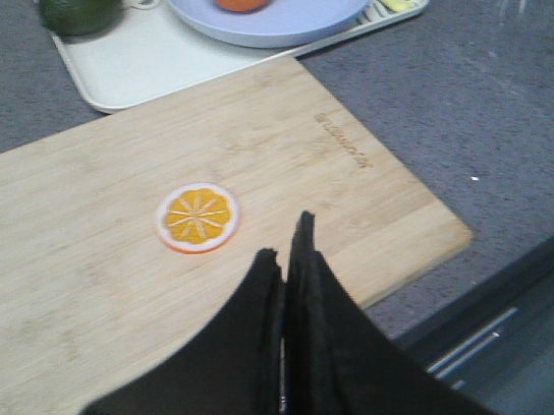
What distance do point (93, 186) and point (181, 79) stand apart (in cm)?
14.6

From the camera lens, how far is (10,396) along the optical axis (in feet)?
0.922

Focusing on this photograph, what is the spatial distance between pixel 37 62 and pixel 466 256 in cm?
42.0

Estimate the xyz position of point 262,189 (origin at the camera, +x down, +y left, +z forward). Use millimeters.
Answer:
(-13, 11, 365)

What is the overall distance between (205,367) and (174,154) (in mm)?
329

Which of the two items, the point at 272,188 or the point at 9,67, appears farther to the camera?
the point at 9,67

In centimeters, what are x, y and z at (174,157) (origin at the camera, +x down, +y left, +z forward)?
(-3.9, 7.8, 38.4)

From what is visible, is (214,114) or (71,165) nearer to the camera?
(71,165)

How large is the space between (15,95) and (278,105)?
0.773 feet

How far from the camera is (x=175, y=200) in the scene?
35.4cm

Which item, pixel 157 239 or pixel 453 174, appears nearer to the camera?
pixel 157 239

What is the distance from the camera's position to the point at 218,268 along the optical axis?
0.326 m

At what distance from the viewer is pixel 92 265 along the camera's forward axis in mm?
327

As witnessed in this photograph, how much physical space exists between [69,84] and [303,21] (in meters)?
0.241

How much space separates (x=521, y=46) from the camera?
0.492 meters

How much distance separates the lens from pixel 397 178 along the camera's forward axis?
36.8cm

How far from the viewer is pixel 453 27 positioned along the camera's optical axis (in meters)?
0.513

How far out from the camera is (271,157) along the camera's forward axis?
385mm

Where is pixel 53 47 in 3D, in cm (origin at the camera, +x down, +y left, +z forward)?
(-15.8, 22.0, 49.4)

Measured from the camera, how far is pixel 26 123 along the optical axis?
1.405ft

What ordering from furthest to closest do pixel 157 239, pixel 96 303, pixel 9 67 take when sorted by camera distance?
pixel 9 67
pixel 157 239
pixel 96 303

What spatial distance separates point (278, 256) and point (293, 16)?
12.01 inches

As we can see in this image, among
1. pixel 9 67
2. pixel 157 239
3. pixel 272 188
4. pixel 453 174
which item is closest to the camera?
pixel 157 239
